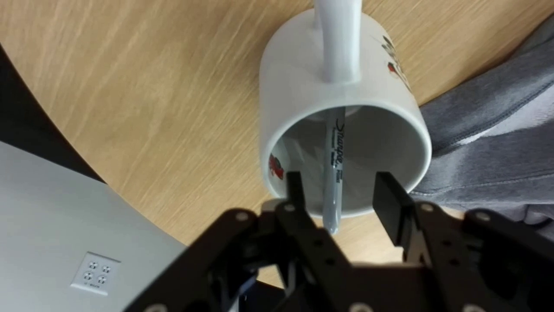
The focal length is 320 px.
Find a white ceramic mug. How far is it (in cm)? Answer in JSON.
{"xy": [330, 67], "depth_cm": 14.4}
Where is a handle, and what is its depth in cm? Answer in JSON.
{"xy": [343, 36], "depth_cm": 13.3}
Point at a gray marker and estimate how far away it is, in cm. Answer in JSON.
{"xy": [330, 218], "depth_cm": 18.9}
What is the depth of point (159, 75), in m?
0.25
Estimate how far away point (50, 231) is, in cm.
112.9
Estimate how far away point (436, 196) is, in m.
0.29
